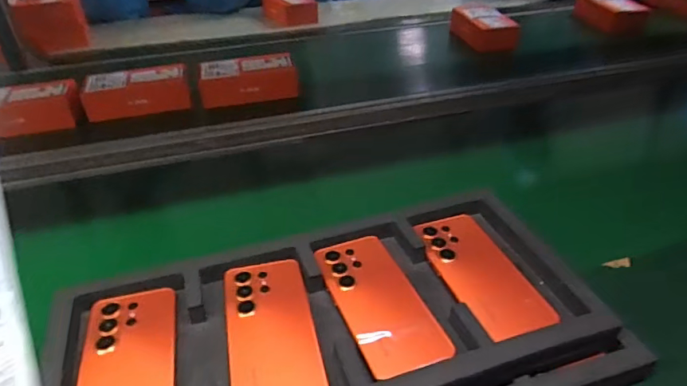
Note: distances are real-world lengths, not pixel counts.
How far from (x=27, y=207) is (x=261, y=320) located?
954 millimetres

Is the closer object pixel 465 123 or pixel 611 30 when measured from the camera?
pixel 611 30

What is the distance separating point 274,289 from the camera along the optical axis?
1.593 feet

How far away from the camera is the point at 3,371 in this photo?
139mm

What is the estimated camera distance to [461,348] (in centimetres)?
43.3

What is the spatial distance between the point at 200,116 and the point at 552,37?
1.157m

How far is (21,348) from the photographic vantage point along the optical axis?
144mm

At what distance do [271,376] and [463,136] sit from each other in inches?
68.42

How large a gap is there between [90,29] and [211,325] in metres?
1.183

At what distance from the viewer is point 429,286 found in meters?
0.506

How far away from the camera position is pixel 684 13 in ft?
4.025

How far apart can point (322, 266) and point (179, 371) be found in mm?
164

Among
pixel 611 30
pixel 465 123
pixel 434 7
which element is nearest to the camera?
pixel 611 30

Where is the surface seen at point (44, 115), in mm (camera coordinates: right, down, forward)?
(-527, -137, 864)

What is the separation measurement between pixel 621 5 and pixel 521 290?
1.023 meters

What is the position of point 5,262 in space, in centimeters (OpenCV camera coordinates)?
(-10.1, 2.1, 14.7)

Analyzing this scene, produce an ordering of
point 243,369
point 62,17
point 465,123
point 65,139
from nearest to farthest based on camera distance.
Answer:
point 243,369 < point 65,139 < point 62,17 < point 465,123

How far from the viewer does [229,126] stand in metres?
0.878

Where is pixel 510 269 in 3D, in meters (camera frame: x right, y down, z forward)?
(0.171, 0.079, 0.503)

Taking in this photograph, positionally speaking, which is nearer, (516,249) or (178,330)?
(178,330)

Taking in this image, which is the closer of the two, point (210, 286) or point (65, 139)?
point (210, 286)

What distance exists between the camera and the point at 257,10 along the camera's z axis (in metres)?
1.465

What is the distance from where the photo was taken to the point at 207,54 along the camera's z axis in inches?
43.98
